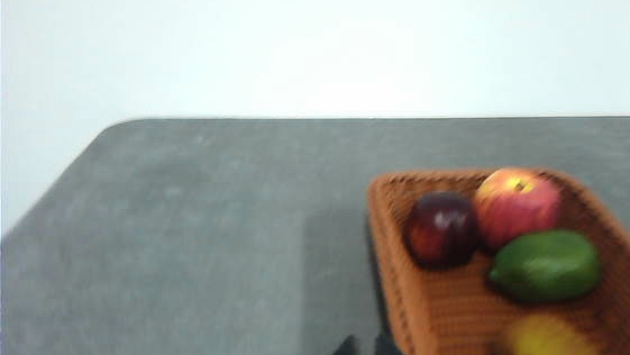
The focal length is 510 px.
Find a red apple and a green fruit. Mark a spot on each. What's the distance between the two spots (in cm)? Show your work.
Red apple: at (518, 201), depth ~ 40.9 cm
Green fruit: at (547, 265), depth ~ 37.1 cm
Difference across the image ~ 5.0 cm
Depth difference = 40.9 - 37.1 = 3.8 cm
Total distance = sqrt(difference across the image**2 + depth difference**2) = sqrt(5.0**2 + 3.8**2) = 6.3 cm
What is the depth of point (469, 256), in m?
0.432
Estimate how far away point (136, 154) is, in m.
0.627
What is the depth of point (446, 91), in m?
0.744
